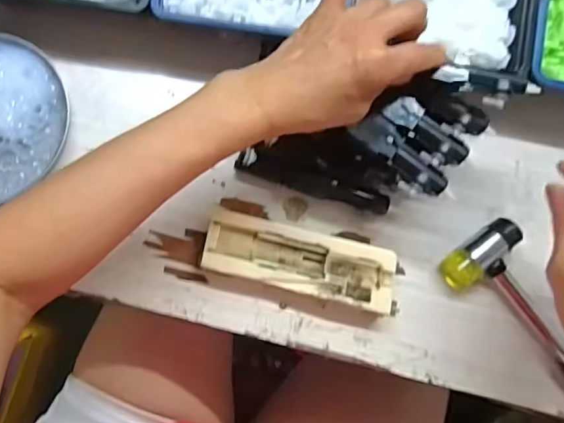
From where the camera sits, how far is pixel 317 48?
0.996 feet

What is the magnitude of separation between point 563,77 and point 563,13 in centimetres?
5.3

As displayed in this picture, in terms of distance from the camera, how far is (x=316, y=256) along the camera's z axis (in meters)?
0.408

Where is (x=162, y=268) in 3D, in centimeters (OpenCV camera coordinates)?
(-9.3, 4.3, 39.7)

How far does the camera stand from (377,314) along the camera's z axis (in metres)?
0.418

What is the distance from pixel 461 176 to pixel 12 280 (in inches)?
13.65

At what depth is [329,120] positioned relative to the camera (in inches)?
12.29

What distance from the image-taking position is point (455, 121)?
381 mm

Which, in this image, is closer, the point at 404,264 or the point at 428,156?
the point at 428,156

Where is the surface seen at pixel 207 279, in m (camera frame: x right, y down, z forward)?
(-0.058, 0.051, 0.400)

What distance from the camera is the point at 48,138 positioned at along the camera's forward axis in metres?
0.394

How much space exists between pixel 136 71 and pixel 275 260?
0.195 m

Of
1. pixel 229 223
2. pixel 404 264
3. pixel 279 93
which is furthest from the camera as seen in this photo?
pixel 404 264

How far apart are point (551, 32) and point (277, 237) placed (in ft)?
0.902

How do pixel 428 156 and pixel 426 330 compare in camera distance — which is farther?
pixel 426 330

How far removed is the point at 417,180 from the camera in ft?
1.208

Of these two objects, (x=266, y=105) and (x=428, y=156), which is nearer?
(x=266, y=105)

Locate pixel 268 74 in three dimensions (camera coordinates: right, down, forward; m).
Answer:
(-0.008, -0.083, 0.306)

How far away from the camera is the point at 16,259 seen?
0.265 m

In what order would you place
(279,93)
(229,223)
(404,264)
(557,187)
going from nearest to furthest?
(279,93), (557,187), (229,223), (404,264)

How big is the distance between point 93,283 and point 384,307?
21.3 cm

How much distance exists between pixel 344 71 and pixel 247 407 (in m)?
0.421

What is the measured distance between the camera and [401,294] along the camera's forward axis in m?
0.428
